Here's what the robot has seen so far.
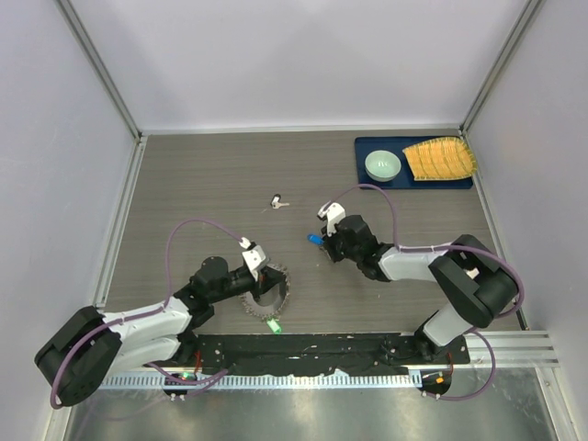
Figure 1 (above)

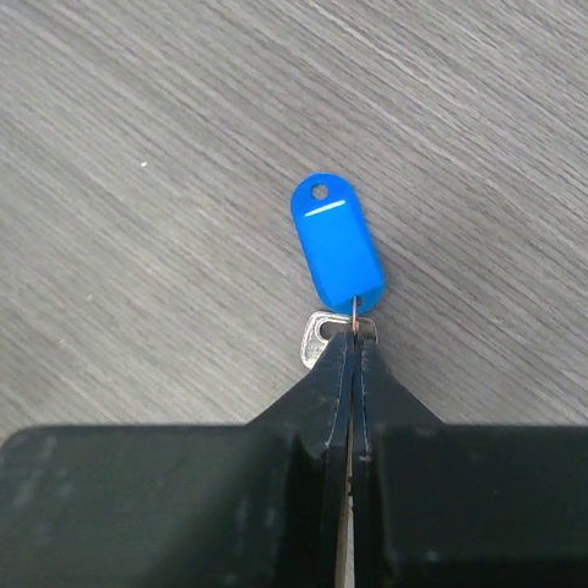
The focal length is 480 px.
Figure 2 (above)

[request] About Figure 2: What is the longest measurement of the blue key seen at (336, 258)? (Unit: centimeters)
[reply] Around 4.9 centimeters long.
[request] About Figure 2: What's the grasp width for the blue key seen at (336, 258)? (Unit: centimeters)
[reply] It measures about 2.2 centimeters.
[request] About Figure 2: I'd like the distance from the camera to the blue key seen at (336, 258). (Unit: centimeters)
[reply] The depth is 15.5 centimeters.
